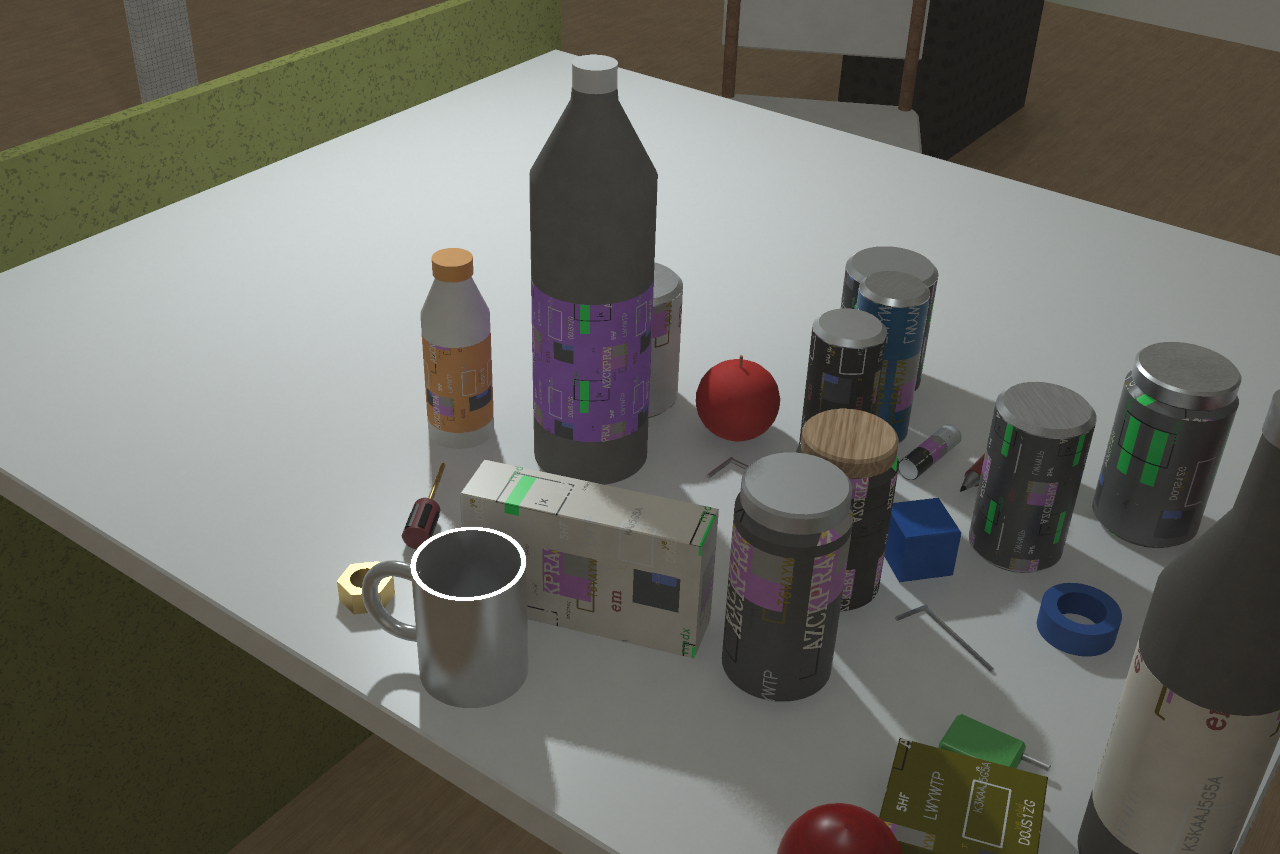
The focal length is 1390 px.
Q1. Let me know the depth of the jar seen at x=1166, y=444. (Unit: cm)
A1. 94.7 cm

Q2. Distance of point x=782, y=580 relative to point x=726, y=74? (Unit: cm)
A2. 233.0 cm

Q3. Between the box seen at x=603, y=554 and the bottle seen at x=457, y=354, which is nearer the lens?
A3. the box

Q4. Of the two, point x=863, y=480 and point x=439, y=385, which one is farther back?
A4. point x=439, y=385

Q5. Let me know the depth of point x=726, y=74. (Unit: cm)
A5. 297.1 cm

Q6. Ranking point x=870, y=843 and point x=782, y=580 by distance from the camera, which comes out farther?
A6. point x=782, y=580

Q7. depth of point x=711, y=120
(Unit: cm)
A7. 165.3 cm

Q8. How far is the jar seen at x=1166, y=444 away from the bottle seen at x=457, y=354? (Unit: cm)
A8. 50.6 cm

